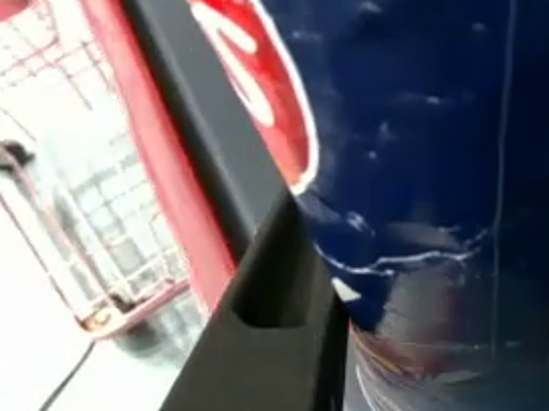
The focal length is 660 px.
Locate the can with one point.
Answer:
(475, 95)

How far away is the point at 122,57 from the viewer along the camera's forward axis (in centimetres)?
30.7

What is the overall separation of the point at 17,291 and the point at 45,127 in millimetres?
351

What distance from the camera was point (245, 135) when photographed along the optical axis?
0.262 meters

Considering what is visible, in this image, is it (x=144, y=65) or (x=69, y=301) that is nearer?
(x=144, y=65)

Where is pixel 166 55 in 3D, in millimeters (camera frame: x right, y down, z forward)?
(-45, -65, 295)

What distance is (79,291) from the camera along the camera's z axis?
1.292 metres

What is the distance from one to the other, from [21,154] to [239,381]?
4.918 ft

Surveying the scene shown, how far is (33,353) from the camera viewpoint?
4.245 feet

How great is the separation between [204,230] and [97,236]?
44.86 inches

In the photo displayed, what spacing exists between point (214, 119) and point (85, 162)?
4.038ft

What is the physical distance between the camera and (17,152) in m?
1.484

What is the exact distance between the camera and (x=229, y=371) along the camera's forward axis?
0.283ft

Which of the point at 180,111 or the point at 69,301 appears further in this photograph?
the point at 69,301

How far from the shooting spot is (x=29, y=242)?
137.3 cm

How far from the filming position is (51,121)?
1.501 meters

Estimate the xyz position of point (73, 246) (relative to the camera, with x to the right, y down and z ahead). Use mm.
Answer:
(-364, 74, 1351)

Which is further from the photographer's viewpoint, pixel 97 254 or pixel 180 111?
pixel 97 254
